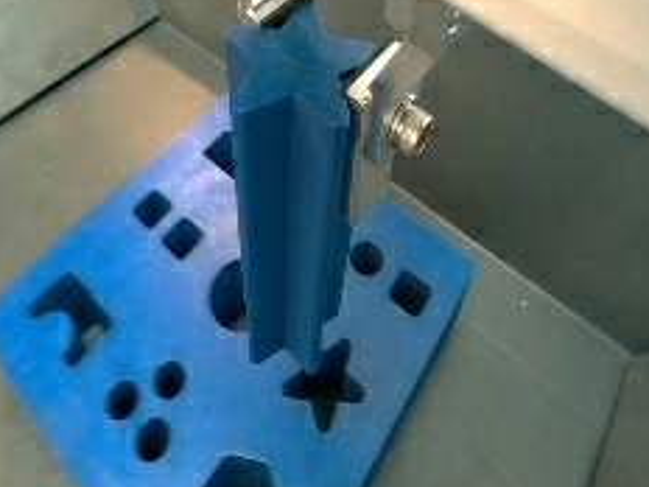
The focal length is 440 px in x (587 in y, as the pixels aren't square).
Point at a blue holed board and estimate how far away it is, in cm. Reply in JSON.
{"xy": [124, 345], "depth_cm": 25.8}
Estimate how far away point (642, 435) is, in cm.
26.2
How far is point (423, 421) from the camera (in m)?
0.29
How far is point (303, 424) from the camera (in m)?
0.23
